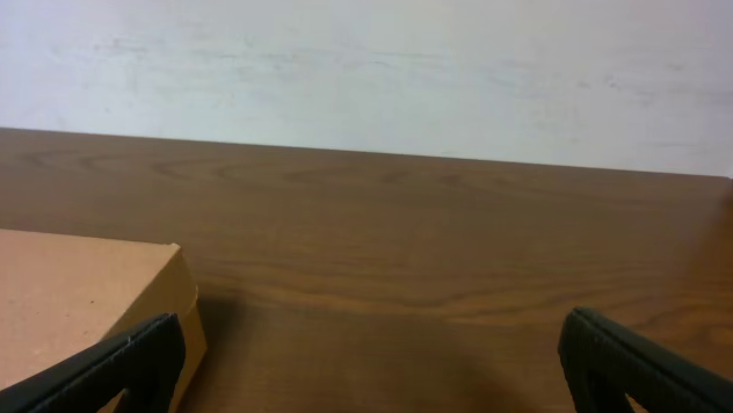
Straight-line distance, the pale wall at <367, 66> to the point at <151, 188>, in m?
0.332 m
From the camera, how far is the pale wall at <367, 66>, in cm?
53.1 cm
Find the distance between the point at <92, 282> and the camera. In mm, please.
196 mm
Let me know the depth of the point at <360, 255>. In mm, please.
389 mm
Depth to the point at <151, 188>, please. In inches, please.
18.9 in
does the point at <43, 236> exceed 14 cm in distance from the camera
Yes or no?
Yes
